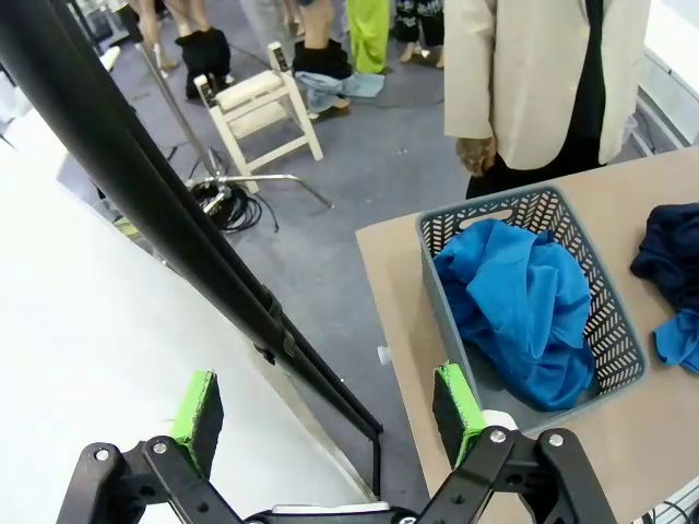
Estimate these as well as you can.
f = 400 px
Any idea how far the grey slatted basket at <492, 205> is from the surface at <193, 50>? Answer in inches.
approx 96.9 in
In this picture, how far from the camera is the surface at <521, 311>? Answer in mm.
I'd say 392 mm.
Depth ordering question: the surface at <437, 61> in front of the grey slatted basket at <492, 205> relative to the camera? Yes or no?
no
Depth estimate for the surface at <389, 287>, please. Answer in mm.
I'd say 599 mm.
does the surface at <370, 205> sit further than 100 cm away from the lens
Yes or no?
yes
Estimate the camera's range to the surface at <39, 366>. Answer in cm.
I'd estimate 39.5 cm.
